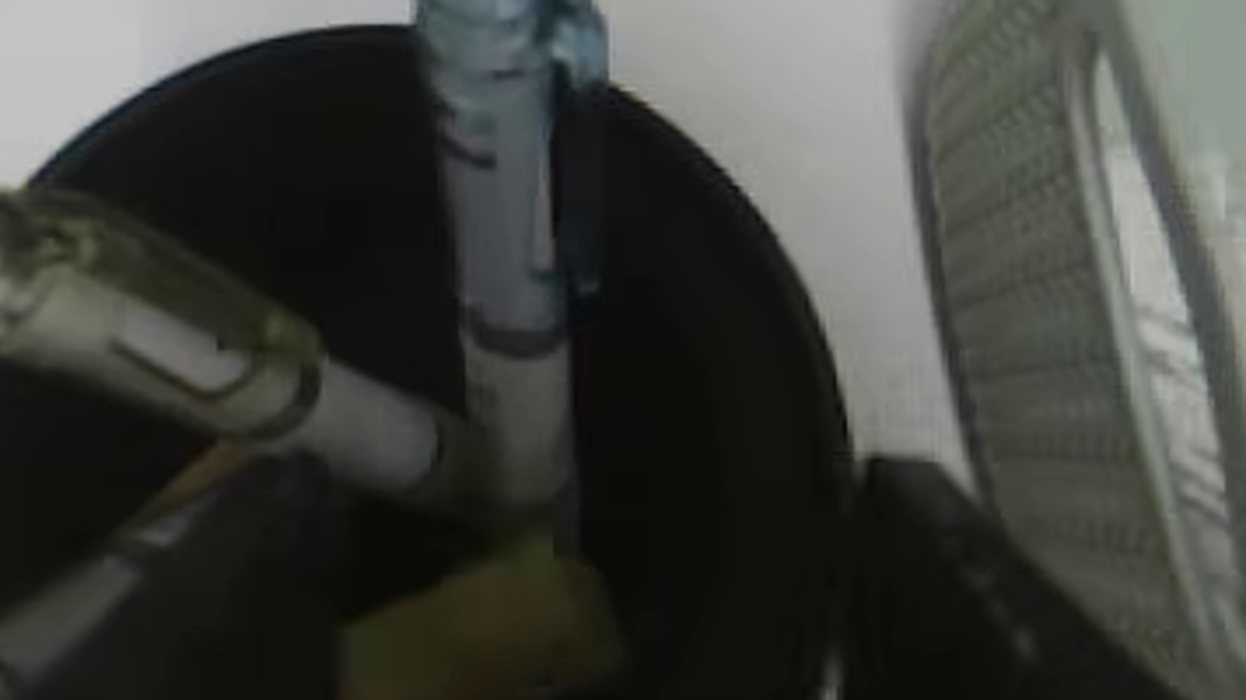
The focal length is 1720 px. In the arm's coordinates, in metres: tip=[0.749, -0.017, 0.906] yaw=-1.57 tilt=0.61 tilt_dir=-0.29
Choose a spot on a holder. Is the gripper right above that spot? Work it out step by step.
Holder: pixel (806, 358)
Spot straight below the gripper: (453, 574)
Offset right in the image ≈ 0.027 m
Offset up in the image ≈ 0.022 m
Image right, in the arm's axes = (cos(yaw), sin(yaw)) = (cos(-1.57), sin(-1.57)) = (0.001, -1.000)
Image up, in the arm's axes = (-sin(yaw), cos(yaw)) = (1.000, 0.001)
Move = offset right × image right + offset up × image up = 0.027 × (0.001, -1.000) + 0.022 × (1.000, 0.001) = (0.022, -0.027) m
Target = tip + move = (0.749, -0.017) + (0.022, -0.027) = (0.771, -0.044) m
Length of the move = √(0.022² + (-0.027)²) = 0.035 m
Lined up (within 0.02 m)? 0.035 ≥ 0.02, so no
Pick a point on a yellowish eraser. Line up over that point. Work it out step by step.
Yellowish eraser: pixel (467, 642)
Spot straight below the gripper: (453, 574)
Offset right in the image ≈ 0.001 m
Offset up in the image ≈ -0.007 m
Image right, in the arm's axes = (cos(yaw), sin(yaw)) = (cos(-1.57), sin(-1.57)) = (0.001, -1.000)
Image up, in the arm's axes = (-sin(yaw), cos(yaw)) = (1.000, 0.001)
Move = offset right × image right + offset up × image up = 0.001 × (0.001, -1.000) + (-0.007) × (1.000, 0.001) = (-0.007, -0.001) m
Target = tip + move = (0.749, -0.017) + (-0.007, -0.001) = (0.742, -0.018) m
Length of the move = √((-0.007)² + (-0.001)²) = 0.007 m
Lined up before the move (within 0.02 m)? 0.007 < 0.02, so yes
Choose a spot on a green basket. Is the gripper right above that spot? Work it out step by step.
Green basket: pixel (1044, 222)
Spot straight below the gripper: (453, 574)
Offset right in the image ≈ 0.070 m
Offset up in the image ≈ 0.041 m
Image right, in the arm's axes = (cos(yaw), sin(yaw)) = (cos(-1.57), sin(-1.57)) = (0.001, -1.000)
Image up, in the arm's axes = (-sin(yaw), cos(yaw)) = (1.000, 0.001)
Move = offset right × image right + offset up × image up = 0.070 × (0.001, -1.000) + 0.041 × (1.000, 0.001) = (0.041, -0.070) m
Target = tip + move = (0.749, -0.017) + (0.041, -0.070) = (0.790, -0.087) m
Length of the move = √(0.041² + (-0.070)²) = 0.081 m
Lined up (within 0.02 m)? 0.081 ≥ 0.02, so no
